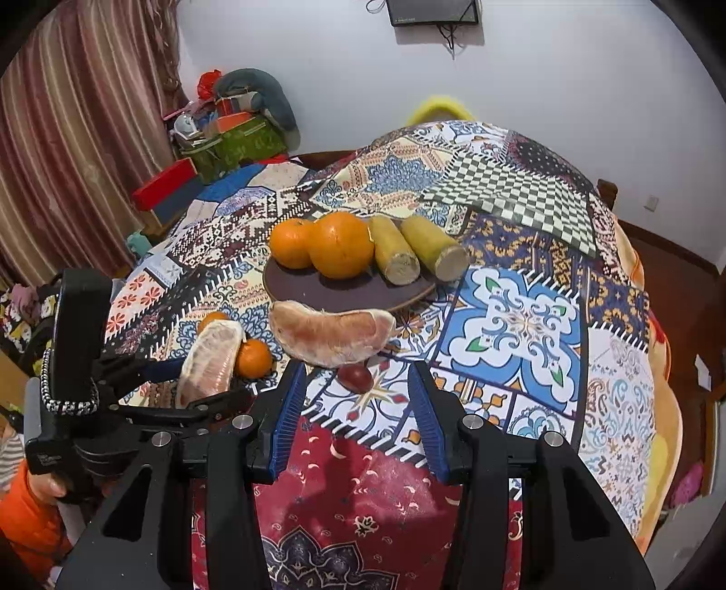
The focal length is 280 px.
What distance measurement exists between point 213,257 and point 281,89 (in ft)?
4.95

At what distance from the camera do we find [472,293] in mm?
242

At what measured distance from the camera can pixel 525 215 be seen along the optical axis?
1.030 ft

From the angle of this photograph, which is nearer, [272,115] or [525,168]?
[525,168]

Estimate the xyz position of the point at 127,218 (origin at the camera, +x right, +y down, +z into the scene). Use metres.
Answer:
(-1.435, -0.524, 1.287)

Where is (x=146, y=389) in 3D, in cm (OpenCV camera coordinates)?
(-21.0, 8.9, 21.5)

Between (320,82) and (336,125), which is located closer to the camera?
(320,82)

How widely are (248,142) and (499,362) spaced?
1.66 meters

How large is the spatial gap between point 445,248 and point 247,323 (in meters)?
0.20

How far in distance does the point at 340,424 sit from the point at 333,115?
1642 mm

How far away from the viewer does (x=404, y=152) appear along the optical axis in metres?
0.47

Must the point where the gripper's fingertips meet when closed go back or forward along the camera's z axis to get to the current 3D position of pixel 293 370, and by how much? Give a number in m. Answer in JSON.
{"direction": "back", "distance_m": 0.024}

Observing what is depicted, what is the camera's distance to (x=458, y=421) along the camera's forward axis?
0.256 ft

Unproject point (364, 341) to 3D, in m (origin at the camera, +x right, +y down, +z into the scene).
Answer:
(0.007, 0.029, 0.202)

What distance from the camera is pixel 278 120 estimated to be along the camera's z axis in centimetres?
137.9

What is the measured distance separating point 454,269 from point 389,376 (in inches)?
4.07

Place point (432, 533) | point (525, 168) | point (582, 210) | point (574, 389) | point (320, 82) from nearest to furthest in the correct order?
point (432, 533) → point (574, 389) → point (582, 210) → point (525, 168) → point (320, 82)

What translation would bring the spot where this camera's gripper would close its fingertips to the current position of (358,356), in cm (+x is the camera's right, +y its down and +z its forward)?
(0.1, 0.4, 7.7)

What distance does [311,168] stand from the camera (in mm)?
969

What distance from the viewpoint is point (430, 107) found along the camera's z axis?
1.11 meters

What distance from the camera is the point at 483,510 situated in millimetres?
45

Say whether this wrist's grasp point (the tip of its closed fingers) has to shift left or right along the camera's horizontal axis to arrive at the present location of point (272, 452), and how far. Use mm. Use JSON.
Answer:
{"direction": "left", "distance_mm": 23}

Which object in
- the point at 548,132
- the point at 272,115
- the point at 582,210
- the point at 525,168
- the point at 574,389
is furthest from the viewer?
the point at 272,115

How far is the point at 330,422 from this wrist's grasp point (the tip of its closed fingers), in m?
0.07

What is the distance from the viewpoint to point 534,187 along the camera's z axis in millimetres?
363

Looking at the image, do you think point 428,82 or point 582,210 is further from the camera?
point 428,82

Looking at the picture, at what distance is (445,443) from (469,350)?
143mm
